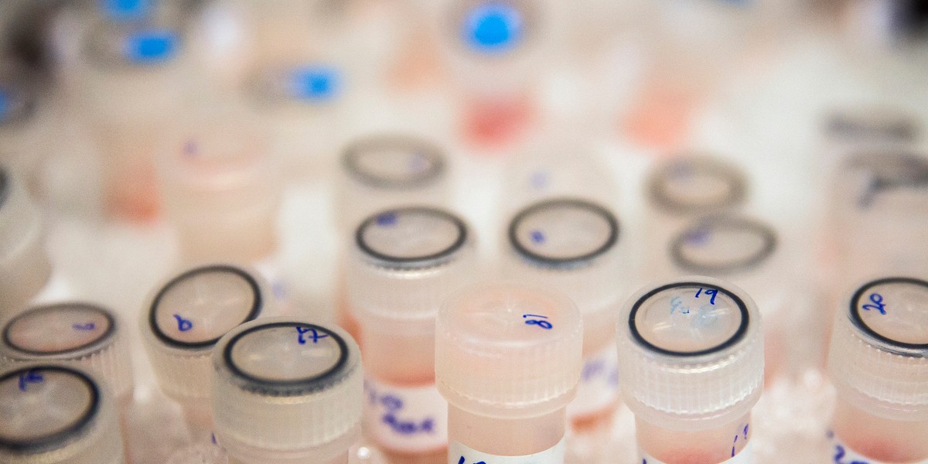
[INFO] depth at the white label on vial near x=405, y=417: 14 cm.
[INFO] camera distance difference the spot at pixel x=297, y=264 vs the spot at pixel x=902, y=337: 5 cm.
[INFO] the white label on vial near x=405, y=417–the spot at pixel x=297, y=264 distance: 4 cm.
[INFO] range to the blurred vial in background near x=581, y=277: 14 cm.
